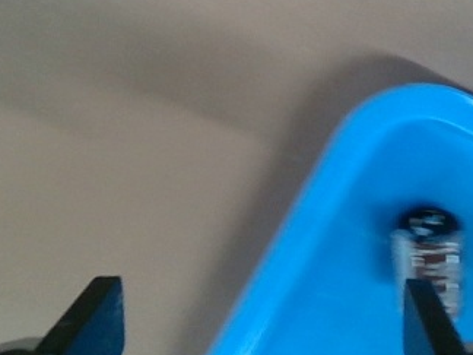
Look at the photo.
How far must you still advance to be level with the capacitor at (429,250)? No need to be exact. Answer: 7 centimeters more.
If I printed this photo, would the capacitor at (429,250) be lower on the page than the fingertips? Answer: No.
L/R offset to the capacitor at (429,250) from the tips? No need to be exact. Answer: I'd say 7 centimeters right.
